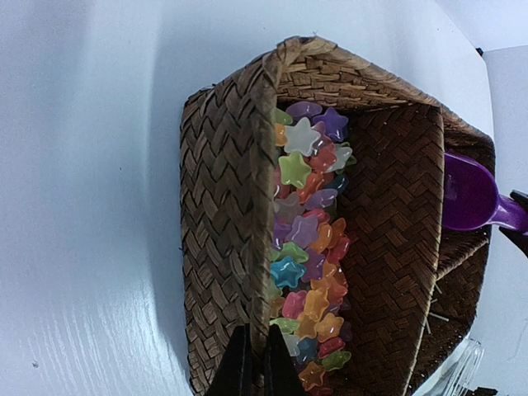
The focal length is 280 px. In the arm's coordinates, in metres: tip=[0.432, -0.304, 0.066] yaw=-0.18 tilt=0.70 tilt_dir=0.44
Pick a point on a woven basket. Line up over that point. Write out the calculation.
Woven basket: pixel (400, 127)
Going straight down, the gripper lands at: (193, 287)
Gap right in the image: about 0.095 m
Gap up in the image: about 0.086 m
Image right, in the arm's axes = (cos(yaw), sin(yaw)) = (cos(-0.18), sin(-0.18)) = (0.984, -0.179)
Image up, in the arm's axes = (-sin(yaw), cos(yaw)) = (0.179, 0.984)
Move = gap right * image right + gap up * image up = 0.095 * (0.984, -0.179) + 0.086 * (0.179, 0.984) = (0.109, 0.068) m
Goal = tip + move = (0.432, -0.304) + (0.109, 0.068) = (0.541, -0.236) m
Distance to move = sqrt(0.109^2 + 0.068^2) = 0.128 m
Lined up before moving (within 0.02 m)? 0.128 >= 0.02, so no
